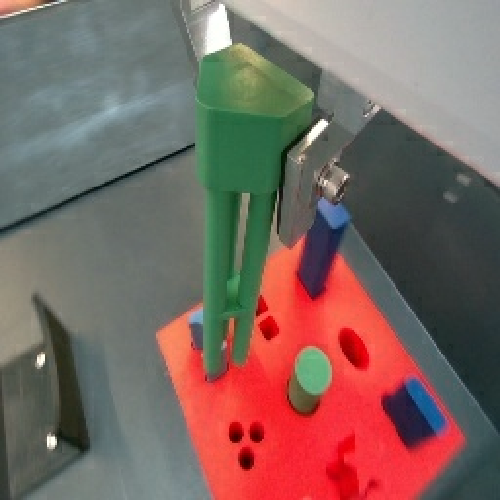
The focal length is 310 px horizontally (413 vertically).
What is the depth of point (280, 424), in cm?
29.8
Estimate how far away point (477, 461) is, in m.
0.33
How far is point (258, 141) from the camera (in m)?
0.11
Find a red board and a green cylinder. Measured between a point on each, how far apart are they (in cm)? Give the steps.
Red board: pixel (247, 436), depth ≈ 29.2 cm
Green cylinder: pixel (311, 377), depth ≈ 26.8 cm
Difference in the image plane ≈ 7.6 cm
Depth difference = 29.2 - 26.8 = 2.4 cm
Total distance = √(difference in the image plane² + depth difference²) = √(7.6² + 2.4²) = 8.0 cm
